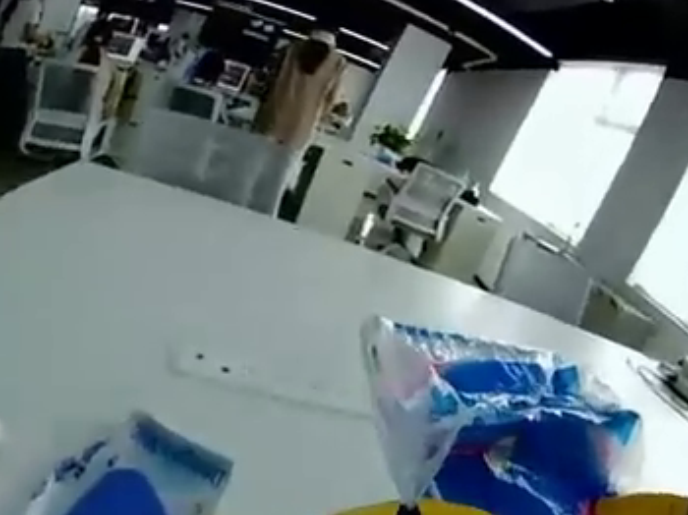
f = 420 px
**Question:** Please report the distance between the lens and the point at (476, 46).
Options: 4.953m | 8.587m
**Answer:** 4.953m

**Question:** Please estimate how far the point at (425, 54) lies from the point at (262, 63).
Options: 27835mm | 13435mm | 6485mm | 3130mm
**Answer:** 3130mm

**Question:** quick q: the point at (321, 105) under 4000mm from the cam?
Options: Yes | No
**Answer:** Yes

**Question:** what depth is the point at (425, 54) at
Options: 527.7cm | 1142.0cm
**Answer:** 527.7cm

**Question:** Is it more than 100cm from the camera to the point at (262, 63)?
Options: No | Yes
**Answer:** Yes

